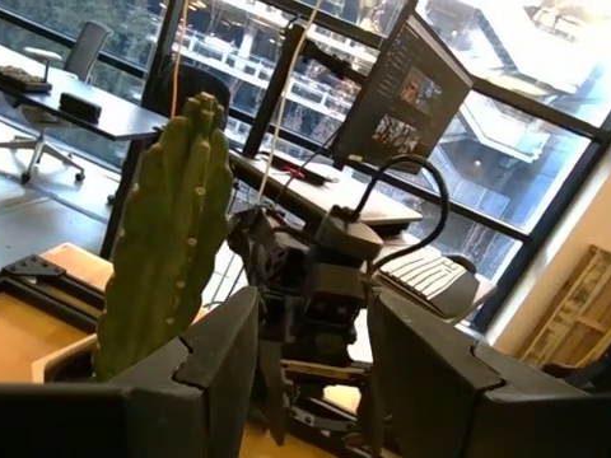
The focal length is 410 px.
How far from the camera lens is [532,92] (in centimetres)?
294.7

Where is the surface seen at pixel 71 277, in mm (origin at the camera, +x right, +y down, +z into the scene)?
(-355, 74, 597)

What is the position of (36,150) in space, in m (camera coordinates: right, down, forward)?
(-1.959, -0.570, 2.838)

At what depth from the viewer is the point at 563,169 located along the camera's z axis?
10.057ft

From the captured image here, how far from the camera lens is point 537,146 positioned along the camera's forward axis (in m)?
3.049

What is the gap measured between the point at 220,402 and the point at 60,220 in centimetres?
280.8

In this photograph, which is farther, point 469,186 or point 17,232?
point 469,186

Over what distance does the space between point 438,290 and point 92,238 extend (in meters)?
2.133

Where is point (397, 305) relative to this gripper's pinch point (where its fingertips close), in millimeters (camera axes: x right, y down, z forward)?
(19, -3, -17)

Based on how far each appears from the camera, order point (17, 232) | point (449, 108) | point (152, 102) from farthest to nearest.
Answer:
point (152, 102), point (17, 232), point (449, 108)

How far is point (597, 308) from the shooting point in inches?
117.47

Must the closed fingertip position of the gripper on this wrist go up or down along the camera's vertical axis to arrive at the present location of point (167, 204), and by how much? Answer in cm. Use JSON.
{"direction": "up", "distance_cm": 3.5}

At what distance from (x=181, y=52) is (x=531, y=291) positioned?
316.7 cm

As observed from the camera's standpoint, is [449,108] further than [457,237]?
No

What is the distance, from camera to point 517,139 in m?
3.050

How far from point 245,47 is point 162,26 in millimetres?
660

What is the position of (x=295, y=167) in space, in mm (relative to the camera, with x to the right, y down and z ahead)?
(-32, -185, 1242)

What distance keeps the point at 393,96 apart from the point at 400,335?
3.544 ft

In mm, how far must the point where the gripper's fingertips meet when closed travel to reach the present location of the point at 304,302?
244

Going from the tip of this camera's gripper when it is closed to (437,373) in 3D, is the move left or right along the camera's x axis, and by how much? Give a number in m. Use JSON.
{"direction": "right", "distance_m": 0.020}

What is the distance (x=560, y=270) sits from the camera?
299.8 centimetres

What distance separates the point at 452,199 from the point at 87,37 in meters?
2.903

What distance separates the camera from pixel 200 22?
3090 millimetres

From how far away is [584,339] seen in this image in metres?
3.050

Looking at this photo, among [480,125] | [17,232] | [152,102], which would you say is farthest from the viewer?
[480,125]

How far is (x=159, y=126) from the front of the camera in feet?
6.798
